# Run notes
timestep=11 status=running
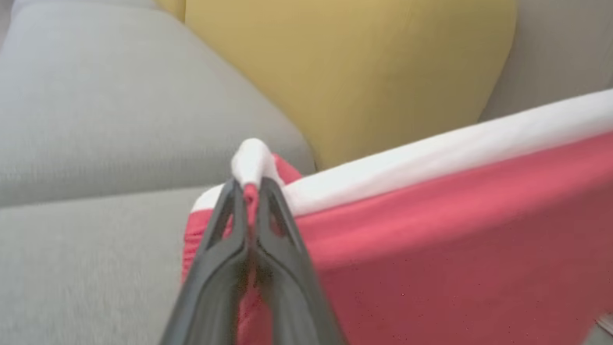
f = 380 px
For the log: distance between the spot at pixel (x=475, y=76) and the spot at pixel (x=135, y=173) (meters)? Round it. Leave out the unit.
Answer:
0.61
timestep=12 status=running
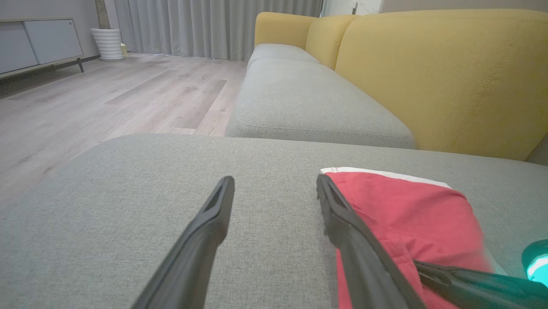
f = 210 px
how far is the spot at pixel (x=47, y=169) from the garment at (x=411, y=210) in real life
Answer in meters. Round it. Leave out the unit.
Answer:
1.24
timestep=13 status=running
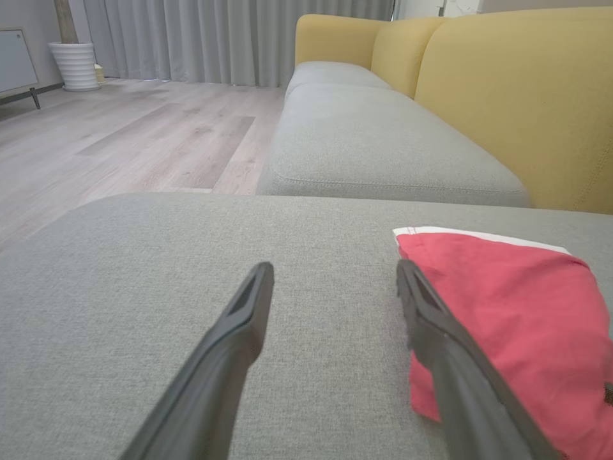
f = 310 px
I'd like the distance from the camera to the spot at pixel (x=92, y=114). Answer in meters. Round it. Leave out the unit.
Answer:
2.19
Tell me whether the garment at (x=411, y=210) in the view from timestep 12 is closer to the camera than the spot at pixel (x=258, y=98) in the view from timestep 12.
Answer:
Yes
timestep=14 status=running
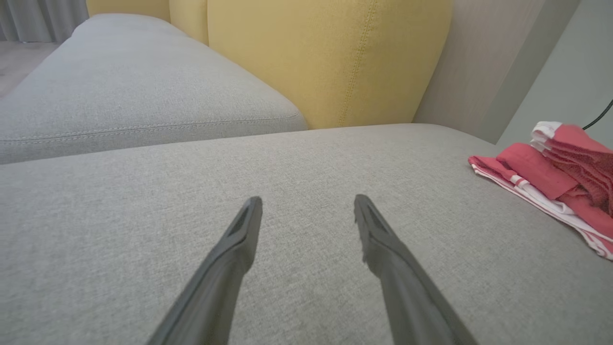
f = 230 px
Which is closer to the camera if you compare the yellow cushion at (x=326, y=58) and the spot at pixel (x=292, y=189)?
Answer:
spot at pixel (x=292, y=189)
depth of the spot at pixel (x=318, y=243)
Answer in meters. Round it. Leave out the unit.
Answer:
0.16
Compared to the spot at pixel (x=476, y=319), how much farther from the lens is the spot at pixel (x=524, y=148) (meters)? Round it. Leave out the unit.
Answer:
0.15
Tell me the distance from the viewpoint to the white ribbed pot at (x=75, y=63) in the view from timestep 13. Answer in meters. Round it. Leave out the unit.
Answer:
2.72
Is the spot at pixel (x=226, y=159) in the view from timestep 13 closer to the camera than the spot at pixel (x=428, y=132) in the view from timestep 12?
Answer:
No
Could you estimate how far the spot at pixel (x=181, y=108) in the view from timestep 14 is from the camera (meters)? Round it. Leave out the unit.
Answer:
0.41
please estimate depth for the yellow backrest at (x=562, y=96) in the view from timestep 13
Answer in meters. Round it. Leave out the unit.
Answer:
0.59
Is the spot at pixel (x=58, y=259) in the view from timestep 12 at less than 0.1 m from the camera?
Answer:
No
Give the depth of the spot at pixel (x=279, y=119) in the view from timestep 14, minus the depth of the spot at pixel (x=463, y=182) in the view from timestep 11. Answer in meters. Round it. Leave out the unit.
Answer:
0.37
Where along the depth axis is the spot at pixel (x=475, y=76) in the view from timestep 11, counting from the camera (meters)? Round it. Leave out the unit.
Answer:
0.73
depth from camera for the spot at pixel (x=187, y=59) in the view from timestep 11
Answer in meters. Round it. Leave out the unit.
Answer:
0.89
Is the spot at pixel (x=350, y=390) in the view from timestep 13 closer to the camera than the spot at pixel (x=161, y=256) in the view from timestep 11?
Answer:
Yes
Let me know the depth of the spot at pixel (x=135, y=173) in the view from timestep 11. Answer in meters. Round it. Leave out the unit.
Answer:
0.53
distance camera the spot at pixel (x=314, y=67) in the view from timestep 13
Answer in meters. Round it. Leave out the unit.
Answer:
2.16
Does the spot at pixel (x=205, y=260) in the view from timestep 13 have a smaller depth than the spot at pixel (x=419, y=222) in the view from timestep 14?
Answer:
No
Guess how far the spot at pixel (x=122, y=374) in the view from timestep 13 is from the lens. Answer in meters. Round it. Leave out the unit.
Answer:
0.20
